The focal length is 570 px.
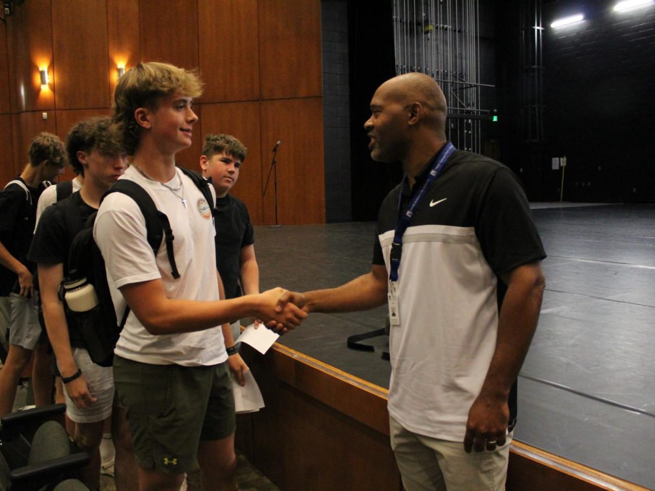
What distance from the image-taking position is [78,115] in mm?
10094

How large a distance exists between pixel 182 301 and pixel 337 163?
849cm

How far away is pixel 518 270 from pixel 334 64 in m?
8.87

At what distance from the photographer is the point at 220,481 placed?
1688 mm

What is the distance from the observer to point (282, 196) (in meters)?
9.55

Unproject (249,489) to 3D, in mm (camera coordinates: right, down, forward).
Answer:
(-342, 1069, 2487)

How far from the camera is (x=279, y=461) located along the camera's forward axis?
250 centimetres

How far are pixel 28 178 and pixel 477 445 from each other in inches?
95.2

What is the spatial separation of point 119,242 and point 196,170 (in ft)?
27.5

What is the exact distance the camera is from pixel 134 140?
4.70 feet

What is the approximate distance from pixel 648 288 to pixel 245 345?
7.88 feet

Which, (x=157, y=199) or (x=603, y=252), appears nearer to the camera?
(x=157, y=199)

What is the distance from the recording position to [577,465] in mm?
1254

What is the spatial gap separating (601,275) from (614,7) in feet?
37.3

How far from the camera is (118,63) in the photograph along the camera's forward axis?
32.3 ft

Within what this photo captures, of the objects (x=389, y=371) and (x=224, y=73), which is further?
(x=224, y=73)

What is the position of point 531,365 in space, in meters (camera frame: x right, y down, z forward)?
(0.74, 0.44, 2.05)

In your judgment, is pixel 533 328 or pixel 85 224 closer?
pixel 533 328

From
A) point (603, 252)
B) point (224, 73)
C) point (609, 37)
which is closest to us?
point (603, 252)

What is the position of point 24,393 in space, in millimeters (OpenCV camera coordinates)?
(-1980, 968, 3715)

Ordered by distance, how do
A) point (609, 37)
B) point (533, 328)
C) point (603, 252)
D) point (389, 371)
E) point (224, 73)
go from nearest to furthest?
point (533, 328), point (389, 371), point (603, 252), point (224, 73), point (609, 37)

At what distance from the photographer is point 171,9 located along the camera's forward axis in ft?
31.6

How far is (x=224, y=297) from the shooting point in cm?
198
